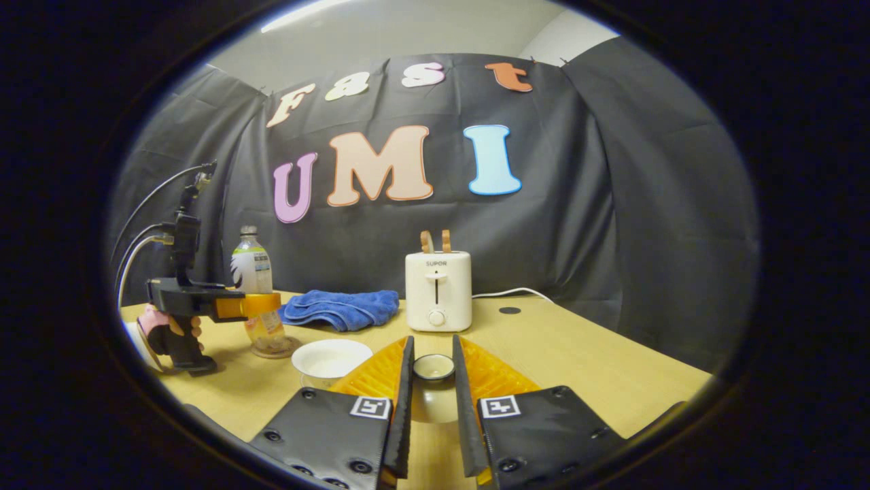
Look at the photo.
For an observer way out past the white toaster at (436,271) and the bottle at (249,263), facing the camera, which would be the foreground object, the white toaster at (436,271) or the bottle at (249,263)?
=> the white toaster
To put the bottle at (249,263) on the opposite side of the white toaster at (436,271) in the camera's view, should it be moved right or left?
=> right
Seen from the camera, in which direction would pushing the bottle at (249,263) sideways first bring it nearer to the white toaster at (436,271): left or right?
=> right
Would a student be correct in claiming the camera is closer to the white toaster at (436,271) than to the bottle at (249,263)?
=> no
